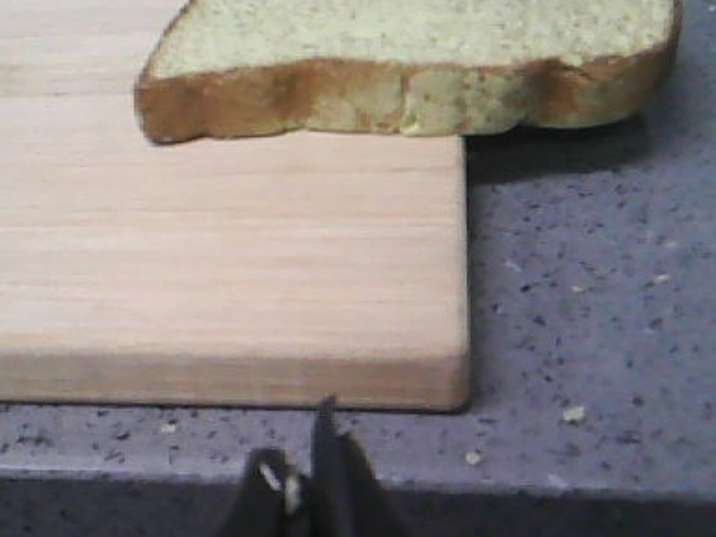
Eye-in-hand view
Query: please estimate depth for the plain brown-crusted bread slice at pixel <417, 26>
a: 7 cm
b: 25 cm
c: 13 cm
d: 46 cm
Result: b
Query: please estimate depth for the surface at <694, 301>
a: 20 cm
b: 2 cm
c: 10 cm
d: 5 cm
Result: a
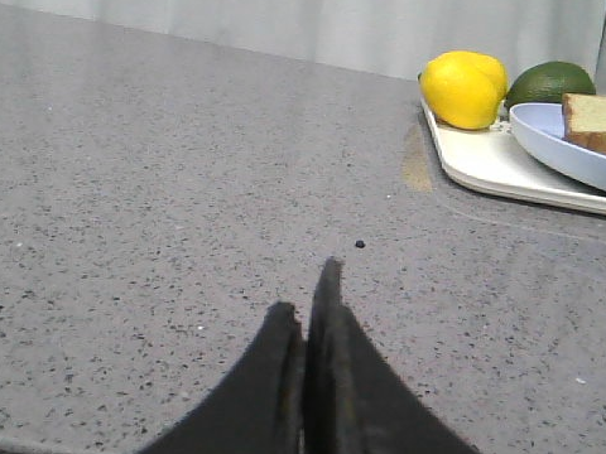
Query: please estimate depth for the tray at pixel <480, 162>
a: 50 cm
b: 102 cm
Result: a
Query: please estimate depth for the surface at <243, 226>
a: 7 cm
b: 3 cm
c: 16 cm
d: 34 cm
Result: d
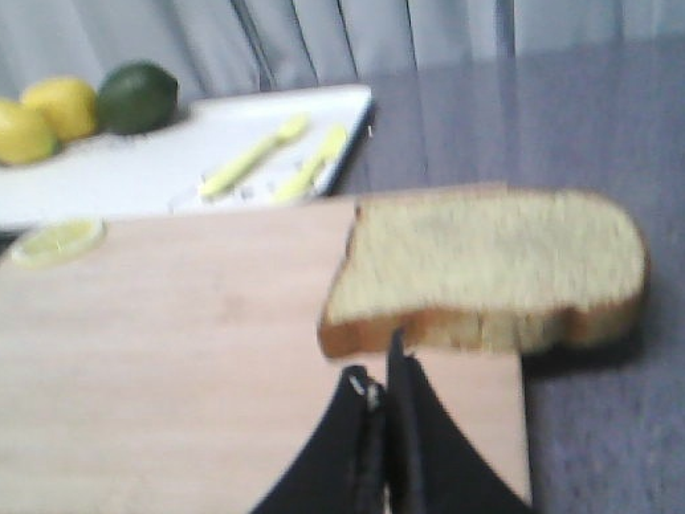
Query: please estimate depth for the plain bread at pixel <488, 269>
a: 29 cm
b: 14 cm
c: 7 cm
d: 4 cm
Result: a
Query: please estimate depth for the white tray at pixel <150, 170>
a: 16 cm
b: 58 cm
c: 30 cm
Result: b
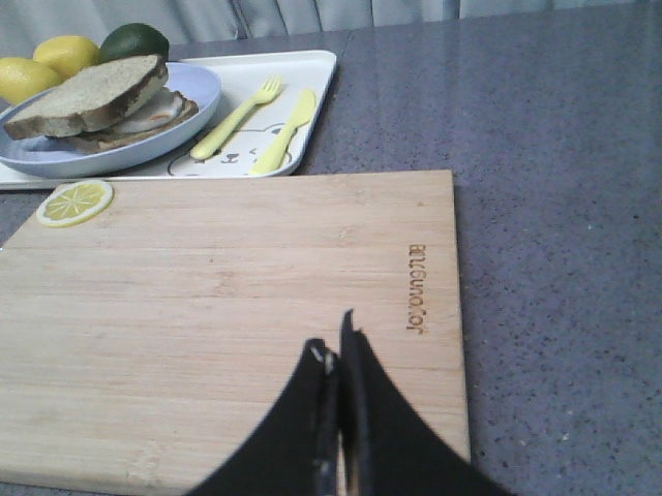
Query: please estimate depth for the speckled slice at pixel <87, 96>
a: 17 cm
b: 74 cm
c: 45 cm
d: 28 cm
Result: c
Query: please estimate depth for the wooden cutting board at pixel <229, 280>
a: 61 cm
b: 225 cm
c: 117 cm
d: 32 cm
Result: d
